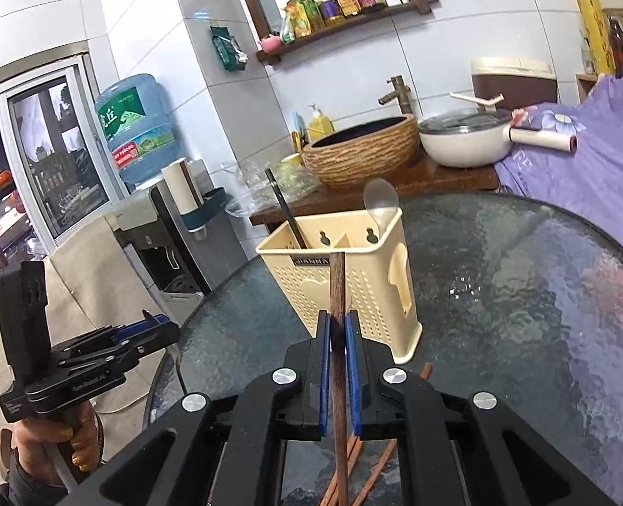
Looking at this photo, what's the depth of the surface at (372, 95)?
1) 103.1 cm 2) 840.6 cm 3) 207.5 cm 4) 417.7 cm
1
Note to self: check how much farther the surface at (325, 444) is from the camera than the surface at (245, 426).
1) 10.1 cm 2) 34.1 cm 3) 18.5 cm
3
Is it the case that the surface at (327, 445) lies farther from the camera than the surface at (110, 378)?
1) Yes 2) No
1
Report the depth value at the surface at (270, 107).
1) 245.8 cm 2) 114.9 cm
2
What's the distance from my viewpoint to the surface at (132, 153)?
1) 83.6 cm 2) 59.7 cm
1
